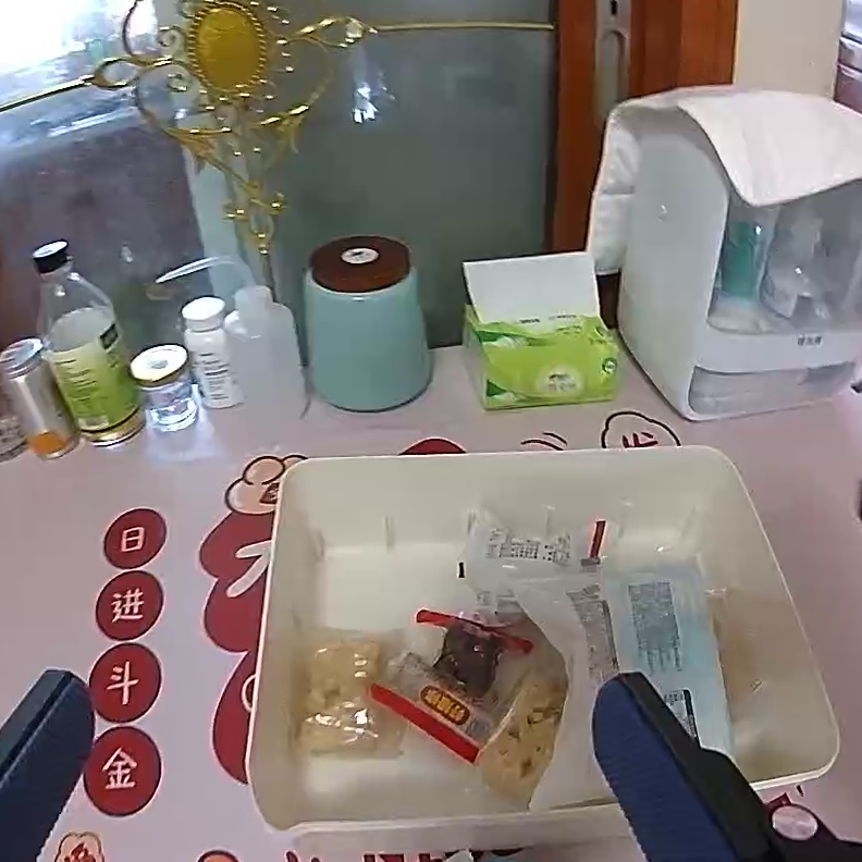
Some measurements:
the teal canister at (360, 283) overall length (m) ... 0.155
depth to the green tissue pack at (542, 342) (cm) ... 55.3
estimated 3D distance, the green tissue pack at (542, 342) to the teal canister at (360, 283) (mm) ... 166
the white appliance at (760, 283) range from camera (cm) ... 46.6
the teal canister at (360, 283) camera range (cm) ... 52.6
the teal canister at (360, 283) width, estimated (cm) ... 10.1
